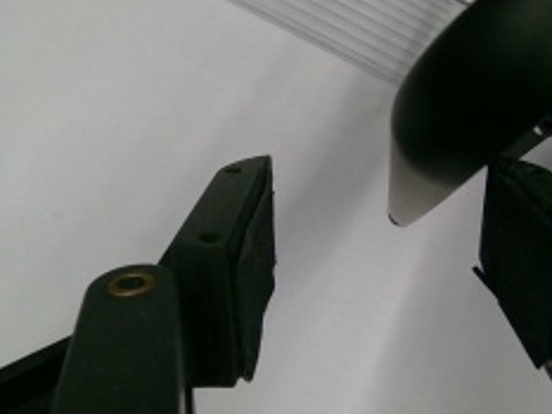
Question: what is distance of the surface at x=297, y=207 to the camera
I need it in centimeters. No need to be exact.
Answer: 26

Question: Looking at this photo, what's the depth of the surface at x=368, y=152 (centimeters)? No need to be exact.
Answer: 28

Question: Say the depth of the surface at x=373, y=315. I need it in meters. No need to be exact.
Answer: 0.24

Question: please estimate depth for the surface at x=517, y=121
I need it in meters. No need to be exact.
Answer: 0.07

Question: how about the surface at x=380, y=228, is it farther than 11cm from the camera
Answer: yes

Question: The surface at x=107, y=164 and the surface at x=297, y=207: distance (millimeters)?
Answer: 93

